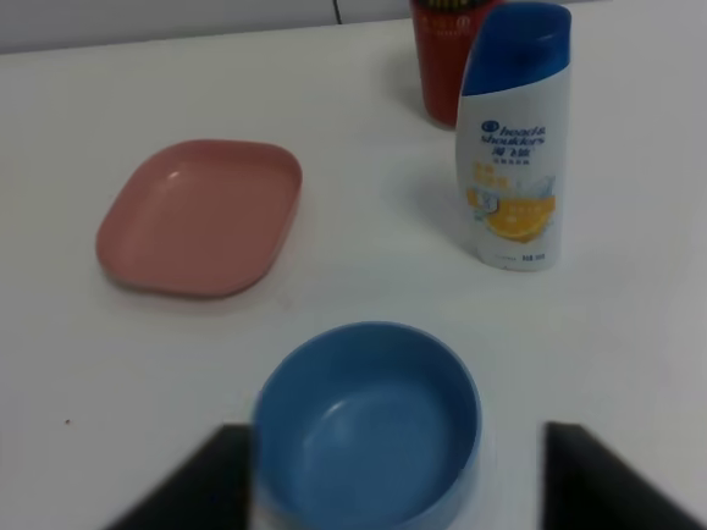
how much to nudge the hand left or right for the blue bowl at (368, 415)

The arm's lateral step to align the jaws with the blue bowl at (368, 415) is 0.3 cm to the left.

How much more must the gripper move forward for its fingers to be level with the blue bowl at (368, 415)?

Projected onto the approach axis, the distance from the fingertips to the blue bowl at (368, 415) comes to 25.4 cm.

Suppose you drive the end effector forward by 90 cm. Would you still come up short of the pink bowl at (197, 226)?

nope

